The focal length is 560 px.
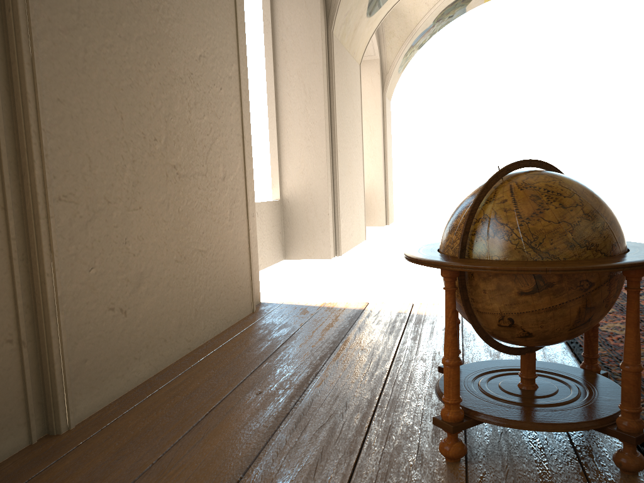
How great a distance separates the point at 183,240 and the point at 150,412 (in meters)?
1.61

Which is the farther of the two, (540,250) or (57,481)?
(57,481)

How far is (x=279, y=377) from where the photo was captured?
13.2ft

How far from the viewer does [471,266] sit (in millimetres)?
2427

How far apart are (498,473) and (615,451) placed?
0.64 m

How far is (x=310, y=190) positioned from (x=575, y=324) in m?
8.01

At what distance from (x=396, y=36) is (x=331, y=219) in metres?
9.06

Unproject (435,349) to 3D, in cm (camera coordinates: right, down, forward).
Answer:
(92, 79, 452)

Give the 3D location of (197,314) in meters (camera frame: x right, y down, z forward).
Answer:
(-1.09, 0.54, 4.89)

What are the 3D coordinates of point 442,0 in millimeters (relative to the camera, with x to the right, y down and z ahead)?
(3460, -7250, 16021)

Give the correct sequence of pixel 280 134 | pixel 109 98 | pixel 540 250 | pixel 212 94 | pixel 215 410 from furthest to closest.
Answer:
pixel 280 134 > pixel 212 94 > pixel 109 98 > pixel 215 410 > pixel 540 250

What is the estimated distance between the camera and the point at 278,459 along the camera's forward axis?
9.17 feet

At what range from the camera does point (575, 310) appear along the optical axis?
2521 mm

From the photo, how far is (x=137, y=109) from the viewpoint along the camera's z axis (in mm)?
4006

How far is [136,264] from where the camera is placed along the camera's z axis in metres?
3.97

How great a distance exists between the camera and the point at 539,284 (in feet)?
8.13

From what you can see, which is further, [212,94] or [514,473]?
[212,94]

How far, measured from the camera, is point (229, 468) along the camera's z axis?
2725 millimetres

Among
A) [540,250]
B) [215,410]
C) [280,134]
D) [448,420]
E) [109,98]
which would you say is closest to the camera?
[540,250]

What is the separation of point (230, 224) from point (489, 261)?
356cm

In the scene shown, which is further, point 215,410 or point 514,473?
point 215,410

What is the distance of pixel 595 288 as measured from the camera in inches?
98.3

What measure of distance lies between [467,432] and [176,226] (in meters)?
2.76
